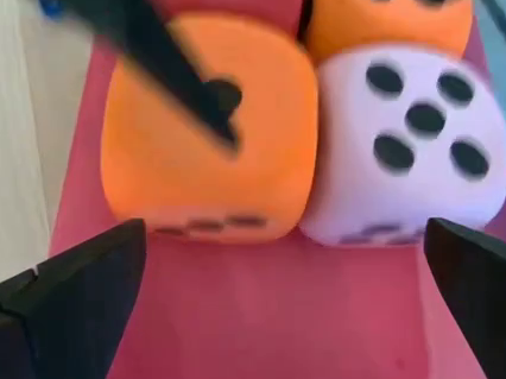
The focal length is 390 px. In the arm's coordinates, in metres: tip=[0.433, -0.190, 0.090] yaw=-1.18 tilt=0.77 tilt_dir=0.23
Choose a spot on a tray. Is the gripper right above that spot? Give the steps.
Tray: pixel (269, 315)
Where the gripper would land: (245, 279)
Offset right in the image ≈ 0.012 m
Offset up in the image ≈ -0.017 m
Image right, in the arm's axes = (cos(yaw), sin(yaw)) = (cos(-1.18), sin(-1.18)) = (0.381, -0.925)
Image up, in the arm's axes = (-sin(yaw), cos(yaw)) = (0.925, 0.381)
Move = offset right · image right + offset up · image up = 0.012 · (0.381, -0.925) + (-0.017) · (0.925, 0.381) = (-0.011, -0.018) m
Target = tip + move = (0.433, -0.190) + (-0.011, -0.018) = (0.422, -0.208) m
Length of the move = √((-0.011)² + (-0.018)²) = 0.021 m
Lined up (within 0.02 m)? 0.021 ≥ 0.02, so no
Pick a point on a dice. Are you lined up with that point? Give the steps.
Dice: pixel (171, 163)
Where the gripper would land: (245, 279)
Offset right in the image ≈ -0.036 m
Offset up in the image ≈ 0.028 m
Image right, in the arm's axes = (cos(yaw), sin(yaw)) = (cos(-1.18), sin(-1.18)) = (0.381, -0.925)
Image up, in the arm's axes = (-sin(yaw), cos(yaw)) = (0.925, 0.381)
Move = offset right · image right + offset up · image up = -0.036 · (0.381, -0.925) + 0.028 · (0.925, 0.381) = (0.012, 0.044) m
Target = tip + move = (0.433, -0.190) + (0.012, 0.044) = (0.445, -0.146) m
Length of the move = √(0.012² + 0.044²) = 0.046 m
Lined up (within 0.02 m)? 0.046 ≥ 0.02, so no
